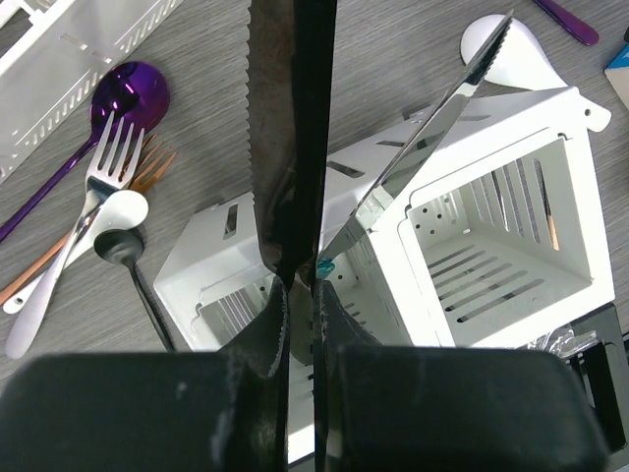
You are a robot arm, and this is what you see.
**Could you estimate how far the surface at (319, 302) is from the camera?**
Roughly 11.7 cm.

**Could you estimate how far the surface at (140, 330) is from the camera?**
Roughly 28.2 cm.

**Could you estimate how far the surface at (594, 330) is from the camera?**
Roughly 18.7 cm.

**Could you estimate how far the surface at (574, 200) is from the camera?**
Roughly 16.9 cm.

